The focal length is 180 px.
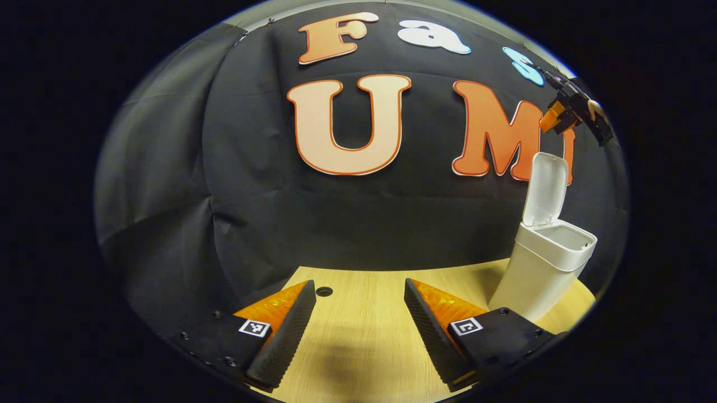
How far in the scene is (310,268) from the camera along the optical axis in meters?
0.604

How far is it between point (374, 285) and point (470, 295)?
1.025 feet

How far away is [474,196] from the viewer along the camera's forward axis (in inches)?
16.77

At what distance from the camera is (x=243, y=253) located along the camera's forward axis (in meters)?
0.444

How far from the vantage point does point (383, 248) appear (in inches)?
20.77

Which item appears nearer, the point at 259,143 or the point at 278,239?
the point at 259,143

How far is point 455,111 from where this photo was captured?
0.349 m

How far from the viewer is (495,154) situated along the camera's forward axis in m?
0.368

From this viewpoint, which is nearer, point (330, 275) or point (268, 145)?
point (268, 145)

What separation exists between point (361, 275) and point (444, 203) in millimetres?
375

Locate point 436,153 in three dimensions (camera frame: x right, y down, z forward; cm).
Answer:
(19.6, -15.1, 40.2)

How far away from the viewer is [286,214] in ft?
1.678

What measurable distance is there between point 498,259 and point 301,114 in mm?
887

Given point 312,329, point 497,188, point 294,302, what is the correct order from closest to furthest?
point 294,302 < point 312,329 < point 497,188

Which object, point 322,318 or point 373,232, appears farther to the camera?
point 373,232

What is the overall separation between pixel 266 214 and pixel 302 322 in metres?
0.447

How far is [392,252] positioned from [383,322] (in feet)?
0.798

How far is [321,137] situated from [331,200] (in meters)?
0.194

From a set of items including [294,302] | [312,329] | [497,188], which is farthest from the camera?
[497,188]

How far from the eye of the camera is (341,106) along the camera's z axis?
15.27 inches

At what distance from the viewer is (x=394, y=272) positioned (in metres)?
0.570

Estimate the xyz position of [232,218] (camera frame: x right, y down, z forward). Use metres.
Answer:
(-0.354, 0.039, 0.415)

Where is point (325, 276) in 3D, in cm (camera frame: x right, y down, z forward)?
(-11.4, 27.3, 56.2)
